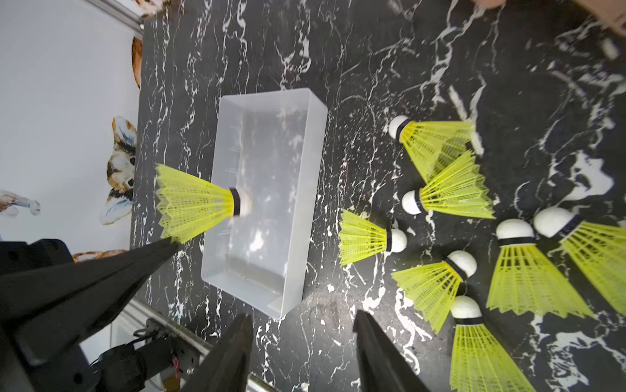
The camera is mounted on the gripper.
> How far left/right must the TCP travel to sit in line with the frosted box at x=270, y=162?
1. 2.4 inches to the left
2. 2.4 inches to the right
1
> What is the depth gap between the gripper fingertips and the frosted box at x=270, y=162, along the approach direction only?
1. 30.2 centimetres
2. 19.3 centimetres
1
